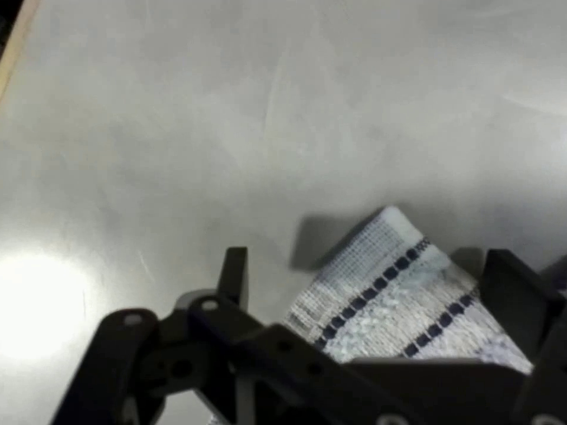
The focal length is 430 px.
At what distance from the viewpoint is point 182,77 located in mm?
190

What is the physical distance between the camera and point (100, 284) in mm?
204

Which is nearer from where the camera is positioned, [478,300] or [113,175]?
[478,300]

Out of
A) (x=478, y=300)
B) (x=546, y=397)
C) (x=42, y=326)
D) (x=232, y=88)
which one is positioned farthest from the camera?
(x=42, y=326)

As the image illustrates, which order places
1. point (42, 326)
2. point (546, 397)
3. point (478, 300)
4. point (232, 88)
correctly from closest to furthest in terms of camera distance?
point (546, 397)
point (478, 300)
point (232, 88)
point (42, 326)

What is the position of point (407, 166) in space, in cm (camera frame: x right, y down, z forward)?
(5.0, -1.9, 17.5)

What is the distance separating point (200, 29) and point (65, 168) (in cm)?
8.9

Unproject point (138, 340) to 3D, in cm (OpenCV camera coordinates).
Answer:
(-3.3, 2.9, 10.0)

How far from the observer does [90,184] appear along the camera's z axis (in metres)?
0.201

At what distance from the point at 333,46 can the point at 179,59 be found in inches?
2.62

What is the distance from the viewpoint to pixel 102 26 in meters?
0.195

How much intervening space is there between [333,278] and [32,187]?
147 mm

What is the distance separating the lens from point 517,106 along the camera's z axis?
0.167 m

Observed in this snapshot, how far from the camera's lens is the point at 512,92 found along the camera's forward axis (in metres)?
0.167

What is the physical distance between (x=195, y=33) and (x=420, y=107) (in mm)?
100

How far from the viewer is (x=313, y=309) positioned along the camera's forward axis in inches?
7.27

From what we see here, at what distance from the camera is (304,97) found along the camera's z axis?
18.1 centimetres

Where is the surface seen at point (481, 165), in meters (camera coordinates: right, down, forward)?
(0.078, -0.019, 0.170)

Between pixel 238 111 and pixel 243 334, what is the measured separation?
0.365 feet

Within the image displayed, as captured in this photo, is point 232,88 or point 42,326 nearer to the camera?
point 232,88

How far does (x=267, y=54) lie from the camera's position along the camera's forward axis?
7.16 inches

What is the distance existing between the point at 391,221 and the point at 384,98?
0.050 meters
